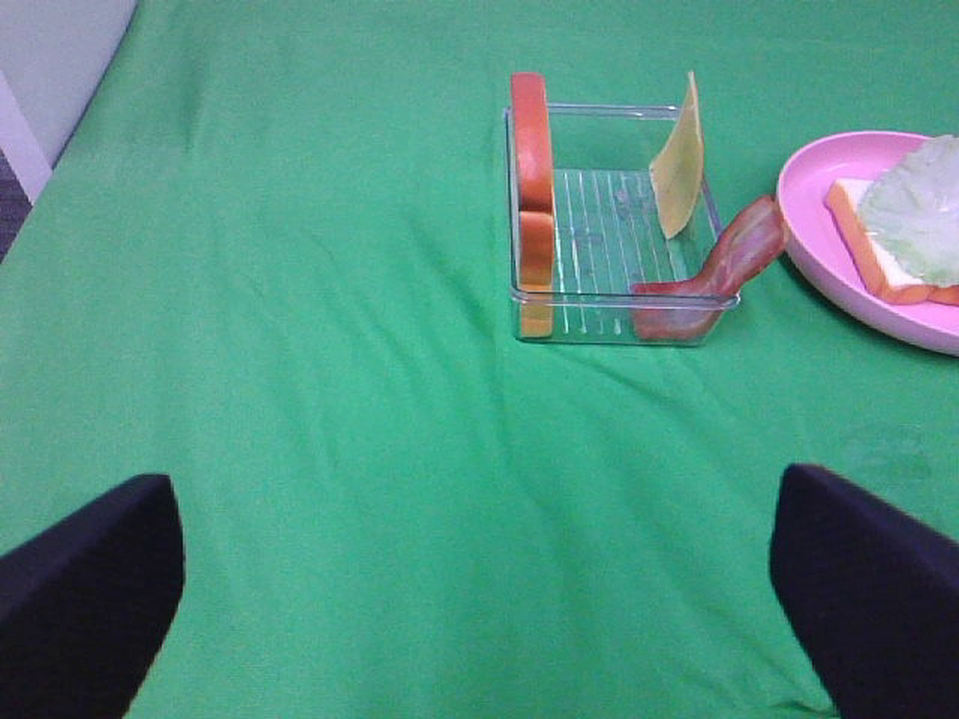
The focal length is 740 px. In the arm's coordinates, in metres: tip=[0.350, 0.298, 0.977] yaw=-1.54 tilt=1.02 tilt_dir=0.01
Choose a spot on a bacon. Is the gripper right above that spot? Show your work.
Bacon: pixel (712, 276)
Going straight down, the gripper lands: below the picture
Offset right in the picture ≈ 0.151 m
Offset up in the picture ≈ 0.243 m
Picture right, in the arm's axes = (cos(yaw), sin(yaw)) = (cos(-1.54), sin(-1.54)) = (0.031, -1.000)
Picture up, in the arm's axes = (-sin(yaw), cos(yaw)) = (1.000, 0.031)
Move = offset right * picture right + offset up * picture up = 0.151 * (0.031, -1.000) + 0.243 * (1.000, 0.031) = (0.248, -0.143) m
Target = tip + move = (0.350, 0.298) + (0.248, -0.143) = (0.598, 0.155) m
Distance to move = sqrt(0.248^2 + (-0.143)^2) = 0.286 m
Lined up (within 0.02 m)? 0.286 >= 0.02, so no
